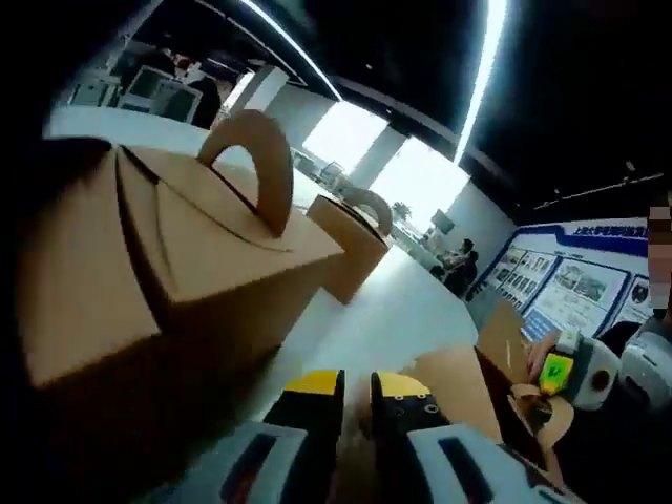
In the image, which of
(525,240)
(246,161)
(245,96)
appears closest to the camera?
(246,161)

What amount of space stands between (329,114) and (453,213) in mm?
3540

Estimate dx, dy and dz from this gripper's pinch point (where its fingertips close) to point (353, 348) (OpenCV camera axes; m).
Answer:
(0.003, 0.021, 0.073)

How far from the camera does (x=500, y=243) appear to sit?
12.585 feet

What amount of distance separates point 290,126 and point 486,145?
4284 mm

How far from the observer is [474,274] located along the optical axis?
11.267 feet

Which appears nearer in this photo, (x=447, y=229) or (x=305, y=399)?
(x=305, y=399)

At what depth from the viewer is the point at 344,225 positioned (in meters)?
0.23

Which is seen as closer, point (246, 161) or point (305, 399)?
point (305, 399)

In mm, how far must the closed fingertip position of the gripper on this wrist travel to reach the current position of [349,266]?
131

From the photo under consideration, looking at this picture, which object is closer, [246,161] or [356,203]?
[356,203]

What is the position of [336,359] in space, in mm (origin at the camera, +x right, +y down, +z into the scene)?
(-13, 72, 170)

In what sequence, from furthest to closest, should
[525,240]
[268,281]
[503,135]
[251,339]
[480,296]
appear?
[525,240] > [503,135] > [480,296] > [251,339] > [268,281]

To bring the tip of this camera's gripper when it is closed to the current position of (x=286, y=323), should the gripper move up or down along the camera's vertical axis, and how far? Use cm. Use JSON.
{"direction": "up", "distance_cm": 2.2}

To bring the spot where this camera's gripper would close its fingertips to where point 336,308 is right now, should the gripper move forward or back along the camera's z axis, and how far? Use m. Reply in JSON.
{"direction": "forward", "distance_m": 0.112}

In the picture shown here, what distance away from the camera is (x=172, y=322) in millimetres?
33

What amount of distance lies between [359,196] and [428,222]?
4.34 m

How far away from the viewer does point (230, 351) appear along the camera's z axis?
0.222ft

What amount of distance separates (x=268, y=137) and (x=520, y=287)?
3.22m

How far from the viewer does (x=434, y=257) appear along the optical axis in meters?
2.25

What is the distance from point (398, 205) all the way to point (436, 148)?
1.95 meters

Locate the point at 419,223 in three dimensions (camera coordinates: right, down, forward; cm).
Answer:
(135.1, -97.2, 428.3)

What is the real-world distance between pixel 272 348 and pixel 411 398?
89 millimetres

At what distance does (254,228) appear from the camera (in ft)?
0.23

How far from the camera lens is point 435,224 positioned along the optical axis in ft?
13.61

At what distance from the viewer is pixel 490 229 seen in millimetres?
3861

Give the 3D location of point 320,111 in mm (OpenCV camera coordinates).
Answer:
(-744, -3706, 4150)
